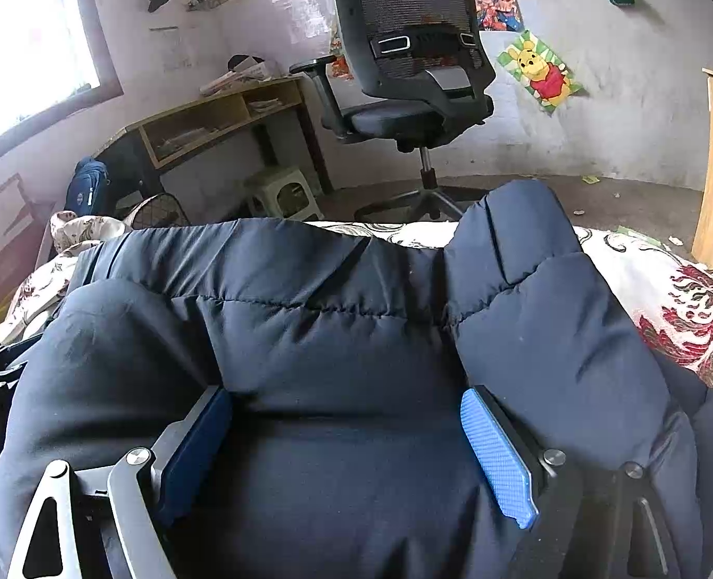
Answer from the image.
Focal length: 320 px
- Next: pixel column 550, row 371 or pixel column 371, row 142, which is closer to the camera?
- Pixel column 550, row 371
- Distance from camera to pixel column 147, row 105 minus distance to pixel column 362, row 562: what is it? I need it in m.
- 0.93 m
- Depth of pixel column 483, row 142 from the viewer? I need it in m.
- 1.47 m
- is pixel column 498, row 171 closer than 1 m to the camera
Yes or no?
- No
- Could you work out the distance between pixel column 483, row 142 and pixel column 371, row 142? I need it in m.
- 0.61 m
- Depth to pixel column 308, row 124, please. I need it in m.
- 1.64 m
